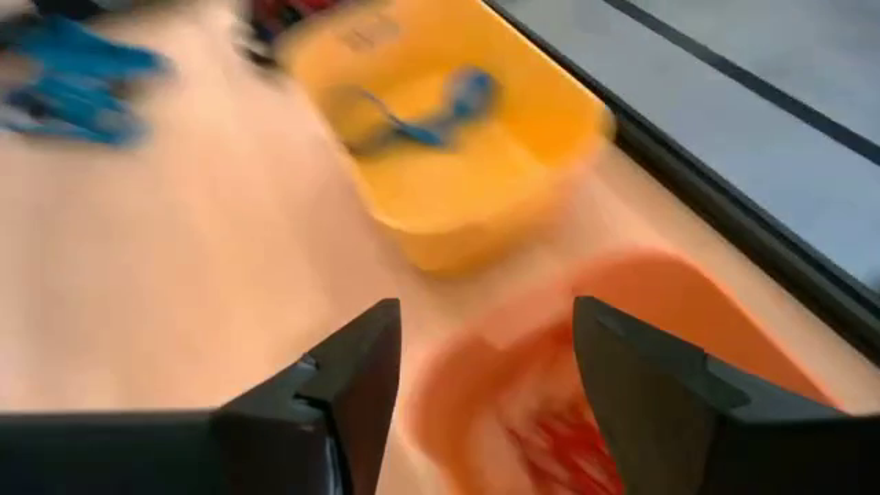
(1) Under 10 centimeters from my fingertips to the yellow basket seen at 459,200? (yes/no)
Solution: no
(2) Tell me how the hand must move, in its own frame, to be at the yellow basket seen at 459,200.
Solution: 0.4 centimeters right, 2.8 centimeters down, 22.1 centimeters forward
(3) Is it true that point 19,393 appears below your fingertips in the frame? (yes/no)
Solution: yes
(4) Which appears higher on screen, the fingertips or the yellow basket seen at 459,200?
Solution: the yellow basket seen at 459,200
